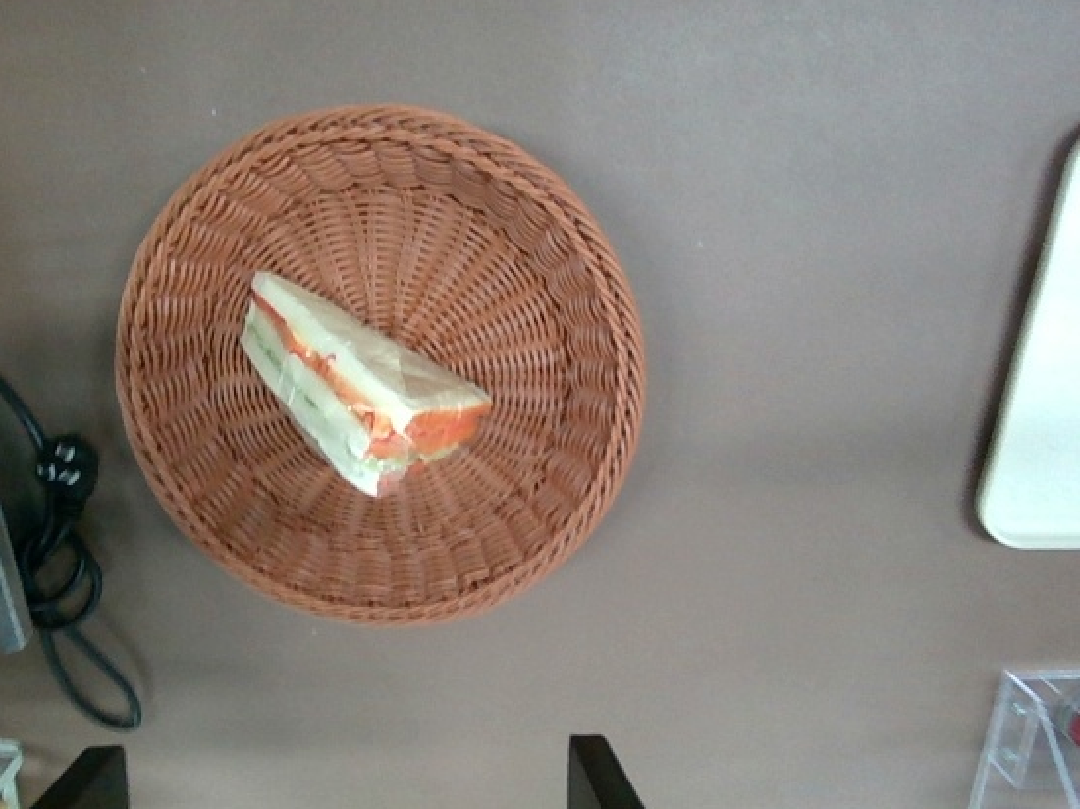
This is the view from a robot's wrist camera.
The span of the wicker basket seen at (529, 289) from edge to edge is 0.30 meters.
